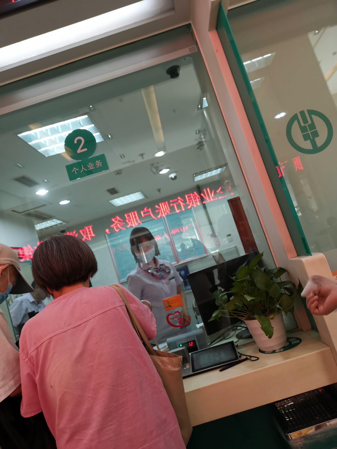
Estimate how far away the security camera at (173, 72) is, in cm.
251.9
